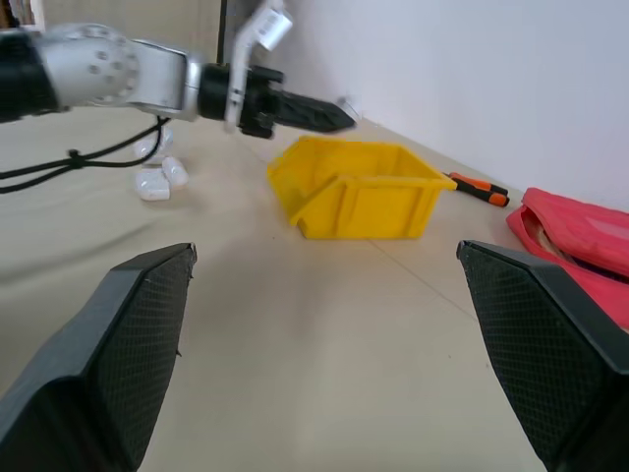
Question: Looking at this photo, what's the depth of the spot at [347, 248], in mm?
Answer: 422 millimetres.

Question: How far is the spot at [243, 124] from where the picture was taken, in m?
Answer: 0.337 metres.

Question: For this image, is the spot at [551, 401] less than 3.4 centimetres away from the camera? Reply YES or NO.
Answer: NO.

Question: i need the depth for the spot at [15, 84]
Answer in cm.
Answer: 24.9 centimetres.

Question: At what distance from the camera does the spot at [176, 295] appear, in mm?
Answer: 88 millimetres.

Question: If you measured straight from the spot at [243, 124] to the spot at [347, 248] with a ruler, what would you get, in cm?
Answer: 17.1 centimetres.

